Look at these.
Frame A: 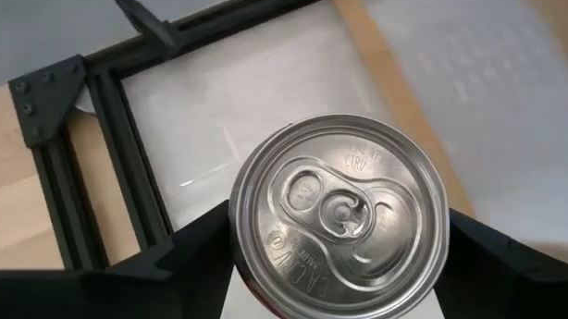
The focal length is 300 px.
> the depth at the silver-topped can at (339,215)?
Estimated at 8.6 cm.
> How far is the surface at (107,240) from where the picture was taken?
About 23.3 cm from the camera.
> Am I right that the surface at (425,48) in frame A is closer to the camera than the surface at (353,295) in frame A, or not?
nope
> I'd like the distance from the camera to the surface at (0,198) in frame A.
It's roughly 24.2 cm from the lens.
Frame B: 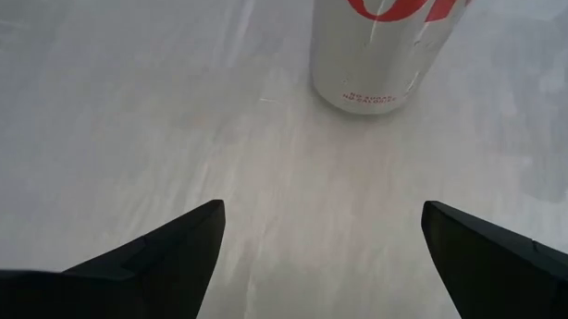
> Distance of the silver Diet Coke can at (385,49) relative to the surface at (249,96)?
I get 8.5 cm.
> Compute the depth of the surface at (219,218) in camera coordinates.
Somewhere near 10.2 cm.
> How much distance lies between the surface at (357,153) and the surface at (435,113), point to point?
That's roughly 5.7 cm.
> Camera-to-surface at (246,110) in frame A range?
Somewhere near 26.1 cm.
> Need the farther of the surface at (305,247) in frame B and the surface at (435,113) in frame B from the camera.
That would be the surface at (435,113) in frame B.
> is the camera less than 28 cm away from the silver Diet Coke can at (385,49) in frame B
yep
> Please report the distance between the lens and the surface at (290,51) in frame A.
It's about 27.1 cm away.
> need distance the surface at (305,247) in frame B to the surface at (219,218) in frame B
Roughly 6.1 cm.
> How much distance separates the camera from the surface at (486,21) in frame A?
That's 26.9 cm.
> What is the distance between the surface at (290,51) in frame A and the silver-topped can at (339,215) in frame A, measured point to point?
Approximately 21.7 cm.
